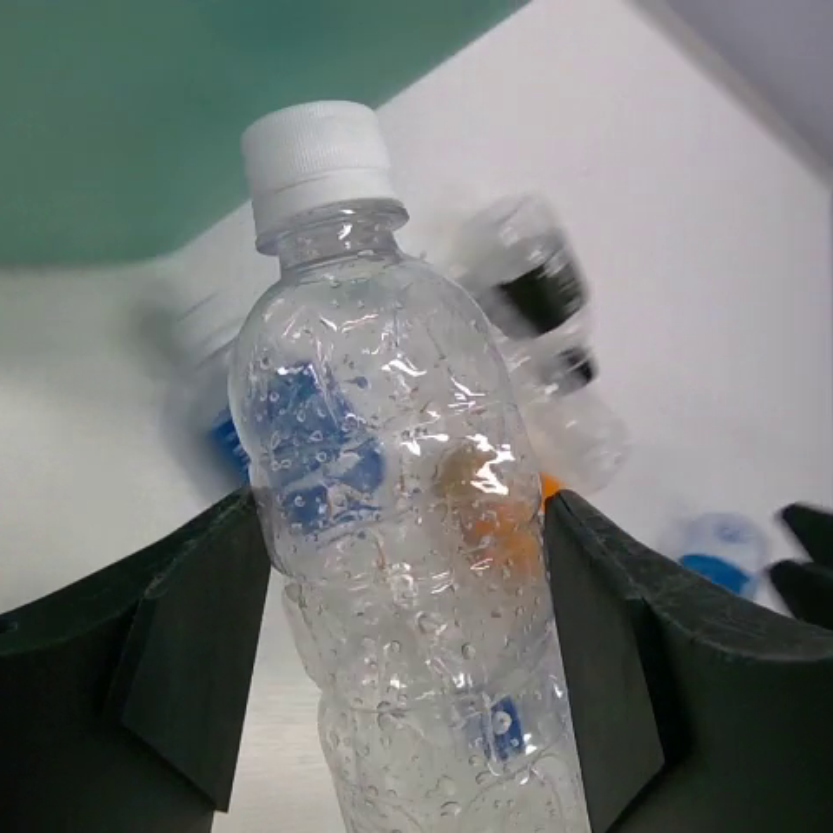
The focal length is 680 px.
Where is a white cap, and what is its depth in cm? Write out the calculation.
Position in the image: (316, 155)
Opposite edges: (248, 180), (383, 141)
Size in pixels = √((383 − 248)² + (180 − 141)²) = 141 px
Real size ≈ 2.9 cm
Depth = focal length × real size ÷ size in pixels = 680 × 2.9 ÷ 141 = 14.0 cm
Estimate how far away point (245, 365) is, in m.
0.13
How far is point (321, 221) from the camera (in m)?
0.14
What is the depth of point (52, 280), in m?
0.30
